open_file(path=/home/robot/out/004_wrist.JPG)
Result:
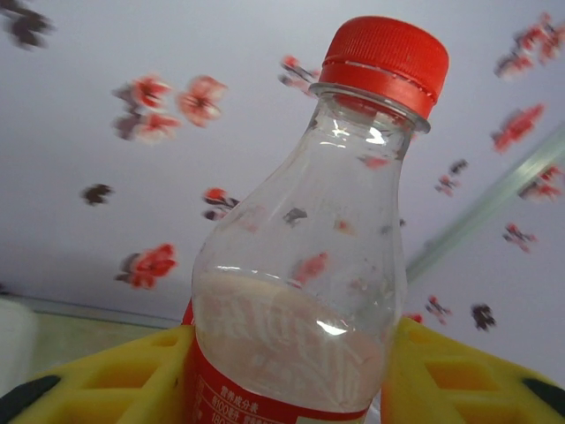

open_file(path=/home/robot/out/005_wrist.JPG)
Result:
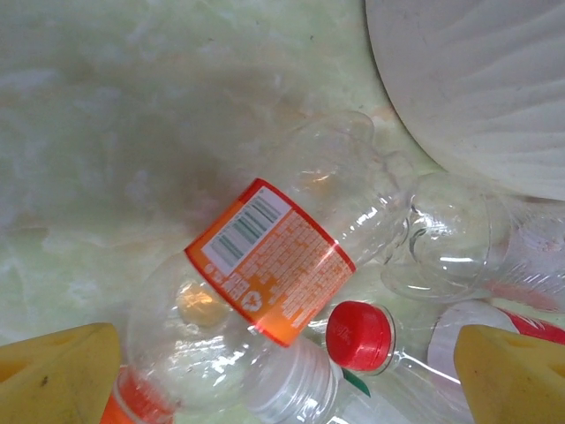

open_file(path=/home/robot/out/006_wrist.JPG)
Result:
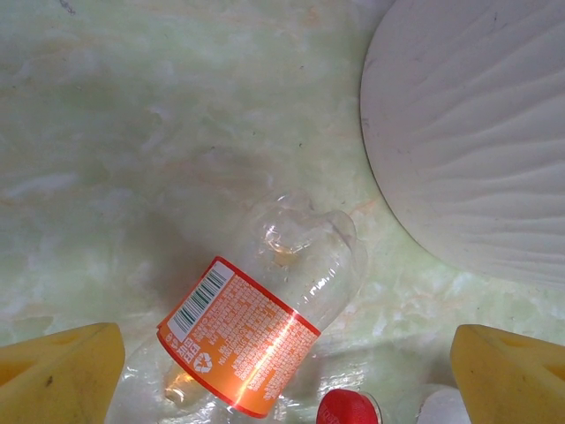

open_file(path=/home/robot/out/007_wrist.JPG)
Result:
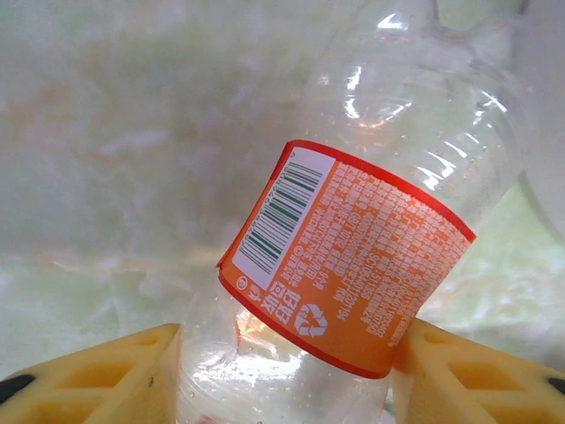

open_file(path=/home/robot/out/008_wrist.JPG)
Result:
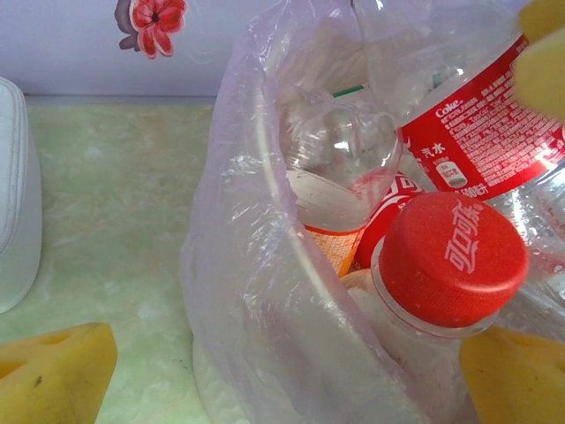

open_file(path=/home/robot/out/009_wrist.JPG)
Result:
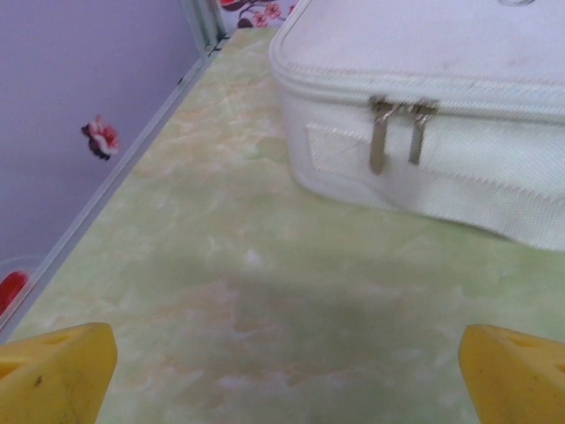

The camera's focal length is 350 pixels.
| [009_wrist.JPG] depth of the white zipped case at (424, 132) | 153 mm |
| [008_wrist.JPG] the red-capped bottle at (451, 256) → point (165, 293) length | 346 mm |
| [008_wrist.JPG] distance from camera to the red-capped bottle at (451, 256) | 74 mm |
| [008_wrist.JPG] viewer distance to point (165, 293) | 369 mm |
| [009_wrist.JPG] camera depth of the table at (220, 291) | 202 mm |
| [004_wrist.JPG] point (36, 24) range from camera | 357 mm |
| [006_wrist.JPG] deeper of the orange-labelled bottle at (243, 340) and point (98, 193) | point (98, 193) |
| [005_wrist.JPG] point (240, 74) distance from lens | 166 mm |
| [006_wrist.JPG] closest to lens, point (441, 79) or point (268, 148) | point (441, 79) |
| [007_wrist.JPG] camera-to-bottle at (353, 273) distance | 78 mm |
